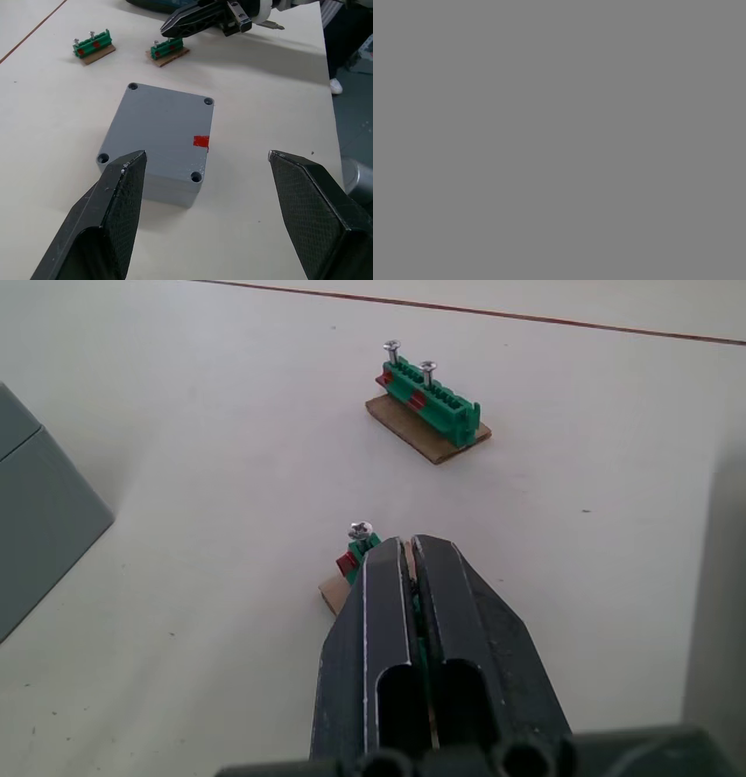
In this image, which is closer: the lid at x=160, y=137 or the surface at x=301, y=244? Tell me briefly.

Looks like the surface at x=301, y=244.

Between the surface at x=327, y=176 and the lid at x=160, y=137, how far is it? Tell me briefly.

~11.2 centimetres

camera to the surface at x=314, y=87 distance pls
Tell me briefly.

The camera is 29.4 centimetres from the surface at x=314, y=87.

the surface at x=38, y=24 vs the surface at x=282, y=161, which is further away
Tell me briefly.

The surface at x=38, y=24.

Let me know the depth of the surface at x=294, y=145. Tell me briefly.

About 23.8 centimetres from the camera.

